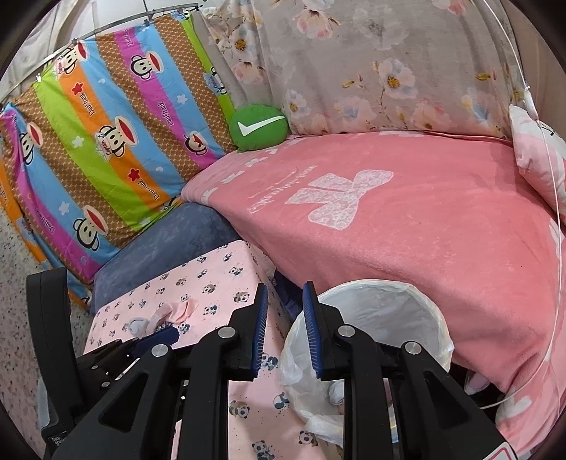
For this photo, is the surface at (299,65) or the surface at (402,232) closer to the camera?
surface at (402,232)

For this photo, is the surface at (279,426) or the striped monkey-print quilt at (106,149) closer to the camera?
surface at (279,426)

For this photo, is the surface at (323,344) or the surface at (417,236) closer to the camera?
surface at (323,344)

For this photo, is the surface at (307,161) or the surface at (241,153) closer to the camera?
surface at (307,161)

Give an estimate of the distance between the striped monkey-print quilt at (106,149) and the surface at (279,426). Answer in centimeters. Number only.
117.7

